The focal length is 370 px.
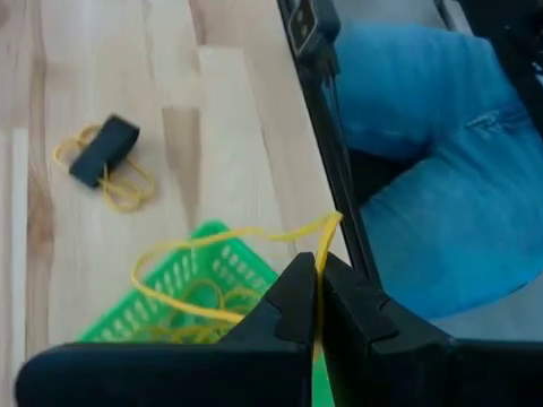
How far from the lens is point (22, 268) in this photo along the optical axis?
0.764 ft

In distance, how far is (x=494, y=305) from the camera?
1.24 metres

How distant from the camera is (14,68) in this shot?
0.927 ft

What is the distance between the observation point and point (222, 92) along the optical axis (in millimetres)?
328

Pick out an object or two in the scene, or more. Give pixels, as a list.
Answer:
- yellow band [222, 239]

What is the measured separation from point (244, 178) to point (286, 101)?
3.71 inches

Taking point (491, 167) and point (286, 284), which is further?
point (491, 167)

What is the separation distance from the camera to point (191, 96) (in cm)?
31.7

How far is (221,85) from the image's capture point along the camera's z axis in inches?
13.02

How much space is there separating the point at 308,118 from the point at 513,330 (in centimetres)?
129.1

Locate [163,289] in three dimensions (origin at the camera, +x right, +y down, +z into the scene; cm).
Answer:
(-6.5, 5.2, 22.4)

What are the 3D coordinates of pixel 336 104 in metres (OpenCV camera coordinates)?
(0.060, -0.091, 0.337)

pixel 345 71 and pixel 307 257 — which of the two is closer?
pixel 307 257

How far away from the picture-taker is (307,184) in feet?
1.03

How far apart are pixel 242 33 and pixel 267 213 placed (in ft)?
0.62

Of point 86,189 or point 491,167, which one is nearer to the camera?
point 86,189

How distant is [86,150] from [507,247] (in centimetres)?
49.5

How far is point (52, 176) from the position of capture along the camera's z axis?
25.9 centimetres
